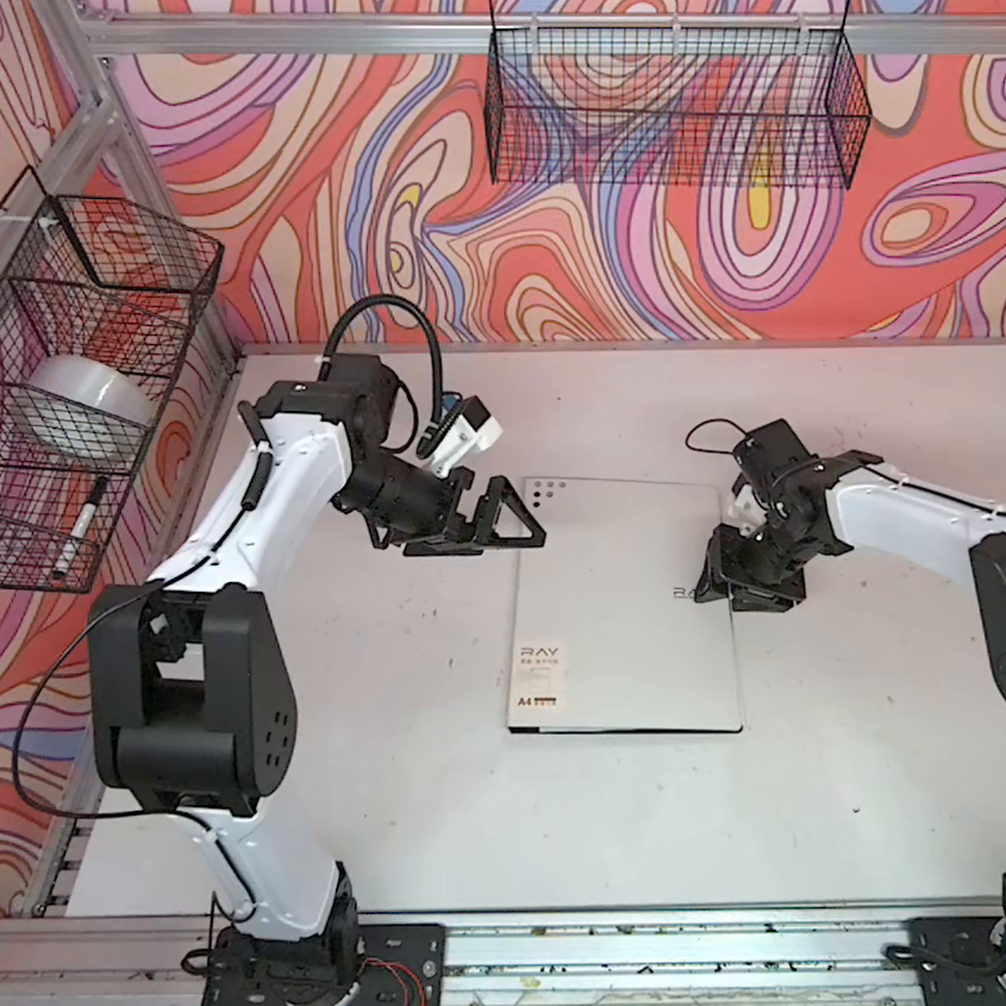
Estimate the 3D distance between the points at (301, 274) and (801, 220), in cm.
67.3
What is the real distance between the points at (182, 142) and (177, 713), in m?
0.77
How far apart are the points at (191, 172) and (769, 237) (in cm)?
72.4
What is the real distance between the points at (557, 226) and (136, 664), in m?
0.79
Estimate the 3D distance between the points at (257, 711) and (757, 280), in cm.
90.1
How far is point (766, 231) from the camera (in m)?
1.15
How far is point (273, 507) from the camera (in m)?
0.55
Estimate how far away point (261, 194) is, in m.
1.09
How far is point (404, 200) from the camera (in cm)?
110.3
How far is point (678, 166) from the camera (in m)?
1.08
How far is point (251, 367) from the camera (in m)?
1.22
